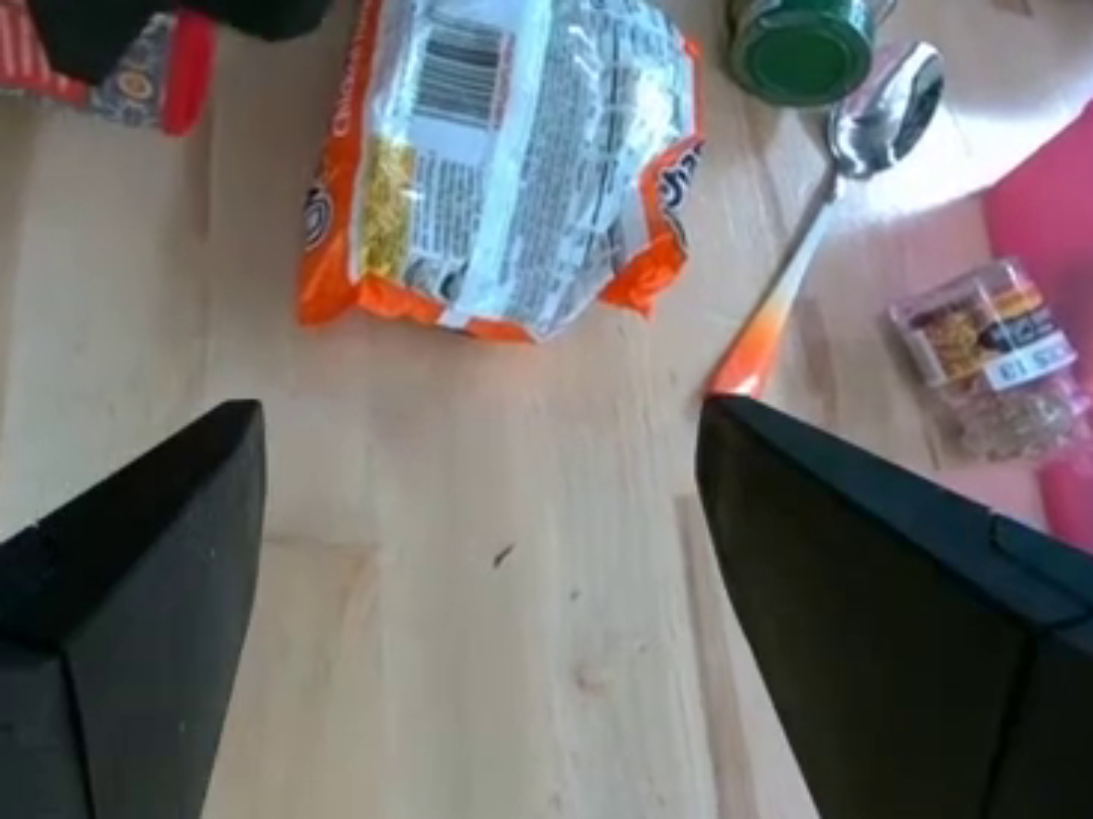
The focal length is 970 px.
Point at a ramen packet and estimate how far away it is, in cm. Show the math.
Pixel: (501, 132)
Edges: (333, 114), (696, 165)
Span in the image = sqrt((696 - 333)**2 + (165 - 114)**2) = 367 px
Physical span ~ 10.6 cm
Distance from the camera = focal length * physical span / span in the image = 970 * 10.6 / 367 = 28.0 cm
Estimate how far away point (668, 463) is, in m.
0.278
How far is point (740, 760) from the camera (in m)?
0.251
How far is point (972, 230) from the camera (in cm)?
35.6
